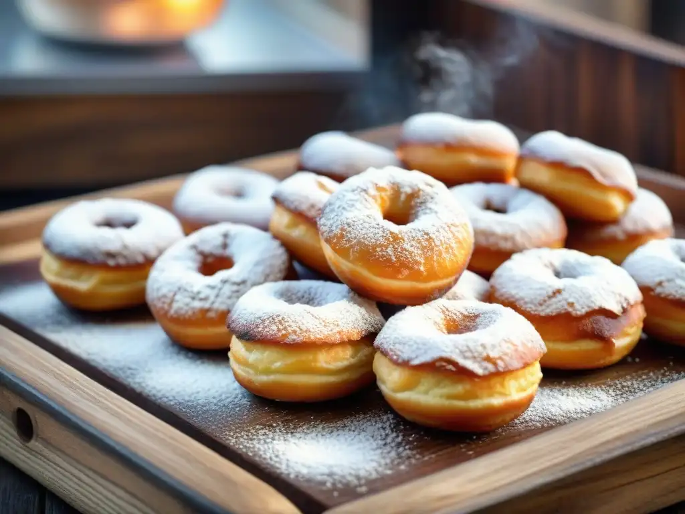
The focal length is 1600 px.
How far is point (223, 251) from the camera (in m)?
0.89
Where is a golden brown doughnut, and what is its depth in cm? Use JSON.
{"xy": [458, 365], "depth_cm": 73.8}
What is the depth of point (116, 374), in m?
0.83
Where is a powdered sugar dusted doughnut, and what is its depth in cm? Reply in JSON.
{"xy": [460, 338], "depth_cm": 75.0}
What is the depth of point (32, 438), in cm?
79.0
